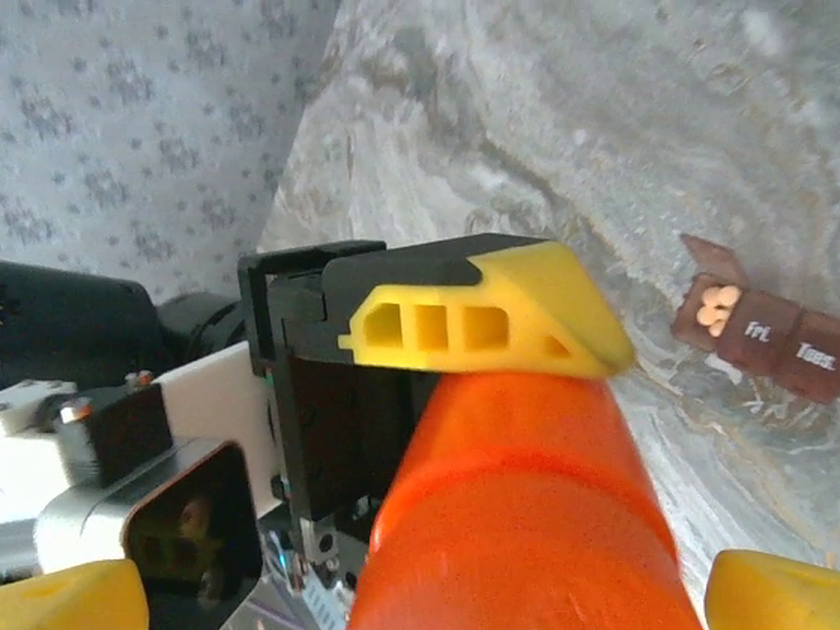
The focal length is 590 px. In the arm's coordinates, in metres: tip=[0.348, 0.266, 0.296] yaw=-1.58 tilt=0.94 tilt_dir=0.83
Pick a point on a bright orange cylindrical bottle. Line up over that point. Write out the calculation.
Bright orange cylindrical bottle: pixel (523, 594)
Spot straight below the gripper: (828, 476)
Gap right in the picture ≈ 0.026 m, after correcting for the viewing angle (in raw pixels, the point is left of the landing spot)
Gap up in the picture ≈ 0.004 m
Picture right, in the arm's axes = (cos(yaw), sin(yaw)) = (cos(-1.58), sin(-1.58)) = (-0.009, -1.000)
Picture up, in the arm's axes = (-sin(yaw), cos(yaw)) = (1.000, -0.009)
Move = gap right * picture right + gap up * picture up = 0.026 * (-0.009, -1.000) + 0.004 * (1.000, -0.009) = (0.004, -0.026) m
New position = tip + move = (0.348, 0.266) + (0.004, -0.026) = (0.352, 0.240) m
Length of the move = sqrt(0.004^2 + (-0.026)^2) = 0.026 m
Lined up to begin with (within 0.02 m)? 0.026 >= 0.02, so no
